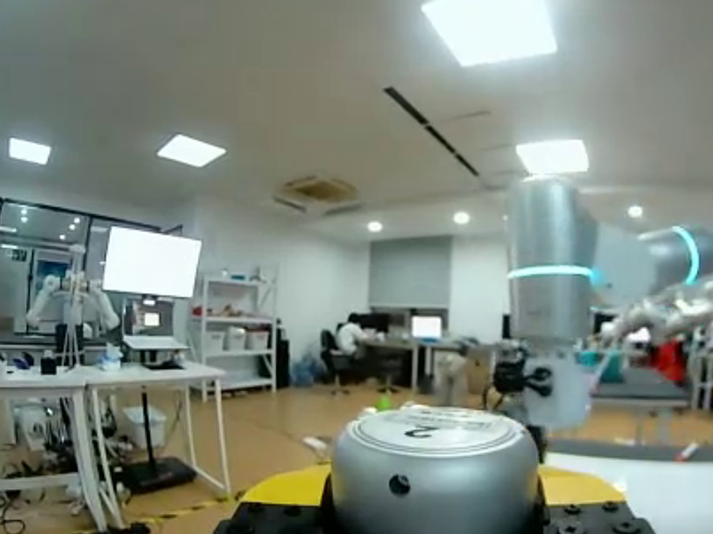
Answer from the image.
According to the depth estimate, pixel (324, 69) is 7.6 ft from the camera.
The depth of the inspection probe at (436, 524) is 0.2 ft.
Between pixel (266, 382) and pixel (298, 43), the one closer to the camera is pixel (298, 43).
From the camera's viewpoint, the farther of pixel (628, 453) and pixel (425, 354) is pixel (425, 354).
